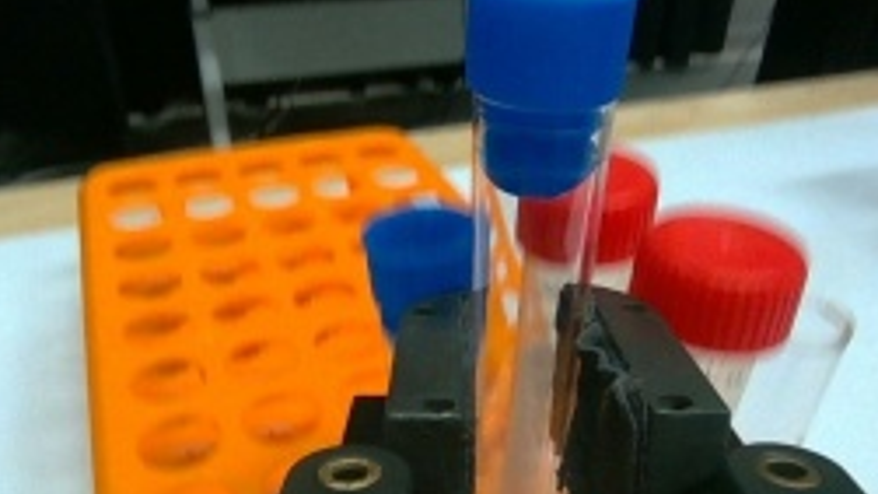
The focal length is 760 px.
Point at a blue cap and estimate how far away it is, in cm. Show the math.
Location: (550, 8)
Edges: (465, 73), (619, 80)
Size in pixels = √((619 − 465)² + (80 − 73)²) = 154 px
Real size ≈ 1.3 cm
Depth = focal length × real size / size in pixels = 760 × 1.3 / 154 = 6.4 cm
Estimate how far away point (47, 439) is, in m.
0.233
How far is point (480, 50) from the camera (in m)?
0.065
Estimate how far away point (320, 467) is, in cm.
7.2
